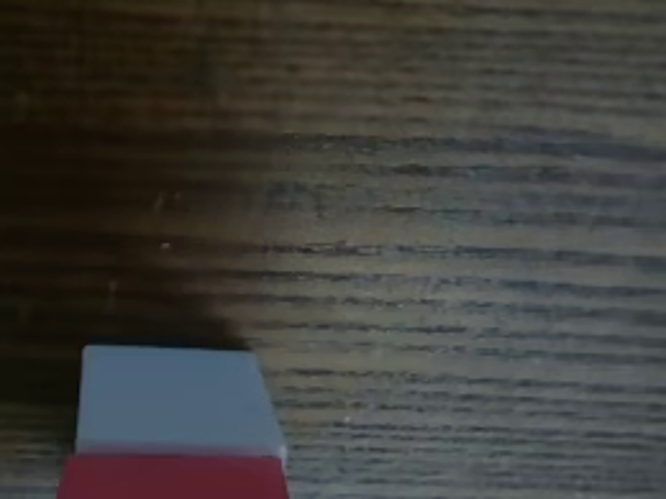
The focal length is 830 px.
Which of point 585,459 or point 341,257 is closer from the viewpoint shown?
point 341,257

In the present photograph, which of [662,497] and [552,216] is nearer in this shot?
[552,216]

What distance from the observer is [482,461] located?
0.463 ft

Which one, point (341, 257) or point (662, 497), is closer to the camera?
point (341, 257)

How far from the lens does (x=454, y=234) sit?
0.415 feet

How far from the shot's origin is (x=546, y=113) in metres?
0.12

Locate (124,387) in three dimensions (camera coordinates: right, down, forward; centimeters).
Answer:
(-2.8, 1.9, 10.8)

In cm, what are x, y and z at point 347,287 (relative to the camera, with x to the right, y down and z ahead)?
(0.2, 0.6, 12.5)

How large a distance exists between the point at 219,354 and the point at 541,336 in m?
0.05

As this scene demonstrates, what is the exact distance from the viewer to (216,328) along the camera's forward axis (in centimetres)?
12.2

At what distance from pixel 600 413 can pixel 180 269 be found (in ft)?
0.24

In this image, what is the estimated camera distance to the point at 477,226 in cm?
12.7

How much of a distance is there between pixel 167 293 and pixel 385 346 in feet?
0.11

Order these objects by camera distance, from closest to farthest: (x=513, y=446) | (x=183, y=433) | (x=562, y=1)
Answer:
1. (x=183, y=433)
2. (x=562, y=1)
3. (x=513, y=446)

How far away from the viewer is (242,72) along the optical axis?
0.366 ft

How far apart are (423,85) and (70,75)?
4.8cm

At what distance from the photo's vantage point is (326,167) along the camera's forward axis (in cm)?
11.8

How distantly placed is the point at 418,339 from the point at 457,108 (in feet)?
0.11

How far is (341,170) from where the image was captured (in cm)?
11.9

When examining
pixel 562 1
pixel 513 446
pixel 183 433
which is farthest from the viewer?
pixel 513 446

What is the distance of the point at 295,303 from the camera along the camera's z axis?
0.12 metres

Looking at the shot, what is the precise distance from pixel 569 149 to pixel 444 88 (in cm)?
2.1

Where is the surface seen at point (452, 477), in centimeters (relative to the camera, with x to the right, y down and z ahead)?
(1.9, 3.7, 14.1)
